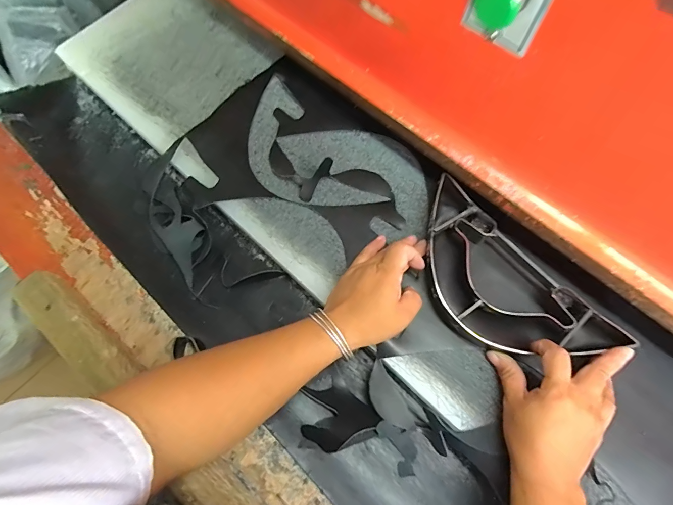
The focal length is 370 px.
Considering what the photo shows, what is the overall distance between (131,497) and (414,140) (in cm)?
42.3

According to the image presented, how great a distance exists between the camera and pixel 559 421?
0.326m

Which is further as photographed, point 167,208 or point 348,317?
point 167,208

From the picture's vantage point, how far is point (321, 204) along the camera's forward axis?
1.566 ft

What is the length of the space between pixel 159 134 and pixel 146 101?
6.3 cm

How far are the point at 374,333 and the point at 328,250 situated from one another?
127 mm

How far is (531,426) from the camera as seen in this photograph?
33.6 cm

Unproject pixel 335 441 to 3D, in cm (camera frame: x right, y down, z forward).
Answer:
(-0.1, 20.4, 39.8)

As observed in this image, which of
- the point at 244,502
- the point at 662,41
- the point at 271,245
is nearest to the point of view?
the point at 662,41

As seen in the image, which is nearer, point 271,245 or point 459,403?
point 459,403

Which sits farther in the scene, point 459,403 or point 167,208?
point 167,208

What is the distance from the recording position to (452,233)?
0.443 meters

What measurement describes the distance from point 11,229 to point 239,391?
0.409 meters

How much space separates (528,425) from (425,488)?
0.450 ft

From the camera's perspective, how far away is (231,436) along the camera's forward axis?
31.8 centimetres

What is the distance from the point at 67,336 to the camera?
40.9 cm

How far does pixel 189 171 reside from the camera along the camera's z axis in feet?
1.628

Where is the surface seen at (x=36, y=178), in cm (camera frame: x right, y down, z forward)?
(-41.8, -10.4, 51.3)

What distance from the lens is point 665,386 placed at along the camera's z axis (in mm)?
410

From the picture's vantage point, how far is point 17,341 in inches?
46.13

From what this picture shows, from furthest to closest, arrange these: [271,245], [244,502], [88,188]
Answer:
[88,188], [271,245], [244,502]

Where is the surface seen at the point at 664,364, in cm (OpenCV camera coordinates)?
(38.0, 13.0, 42.6)

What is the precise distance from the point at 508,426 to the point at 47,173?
0.655 m
